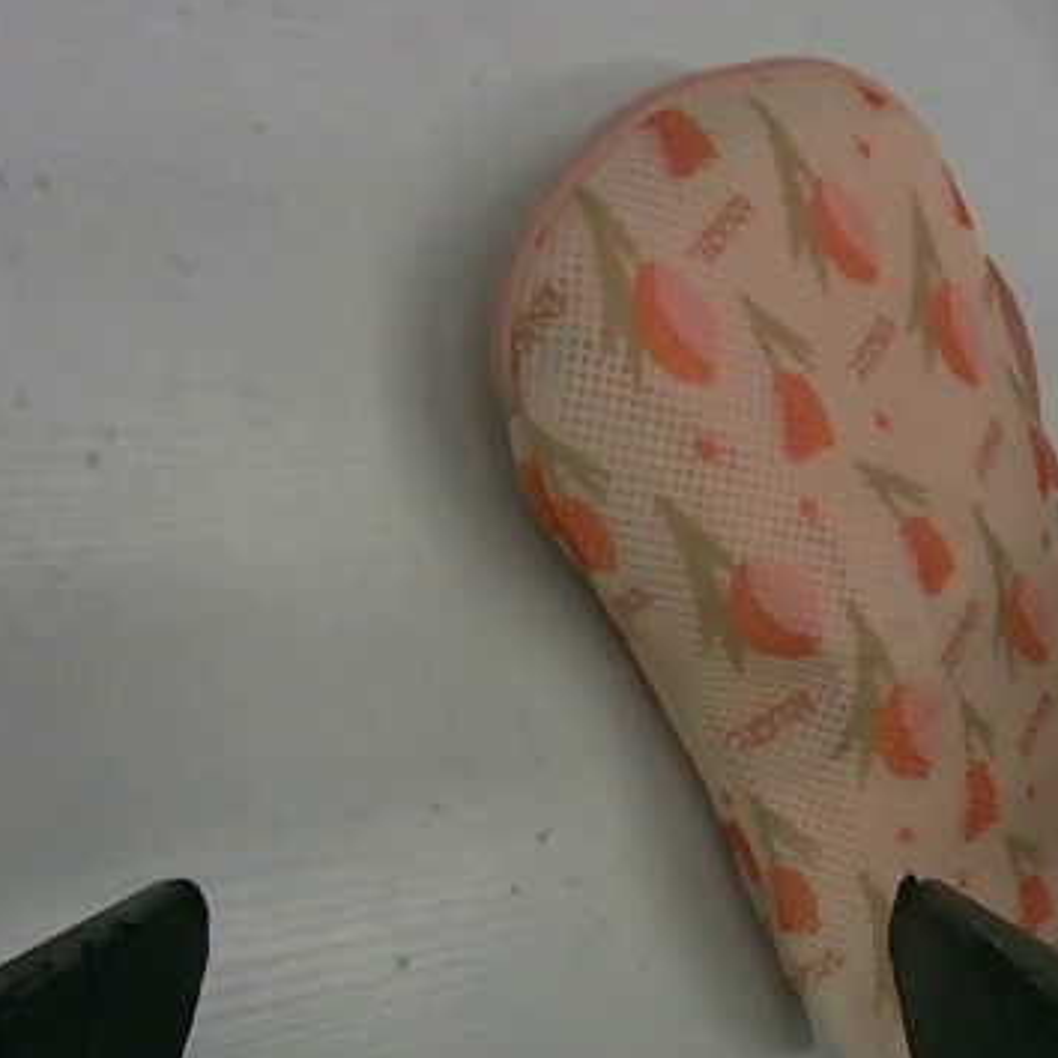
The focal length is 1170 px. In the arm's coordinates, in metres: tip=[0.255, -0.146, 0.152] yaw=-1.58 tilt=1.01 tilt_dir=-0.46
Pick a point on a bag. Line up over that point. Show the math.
Bag: pixel (763, 354)
Spot straight below the gripper: (230, 813)
Error right in the picture: about 0.111 m
Error up in the picture: about 0.112 m
Picture right, in the arm's axes = (cos(yaw), sin(yaw)) = (cos(-1.58), sin(-1.58)) = (-0.009, -1.000)
Picture up, in the arm's axes = (-sin(yaw), cos(yaw)) = (1.000, -0.009)
Move = error right * picture right + error up * picture up = 0.111 * (-0.009, -1.000) + 0.112 * (1.000, -0.009) = (0.111, -0.112) m
Goal = tip + move = (0.255, -0.146) + (0.111, -0.112) = (0.366, -0.258) m
Length of the move = sqrt(0.111^2 + (-0.112)^2) = 0.158 m
Lined up already (within 0.02 m)? 0.158 >= 0.02, so no
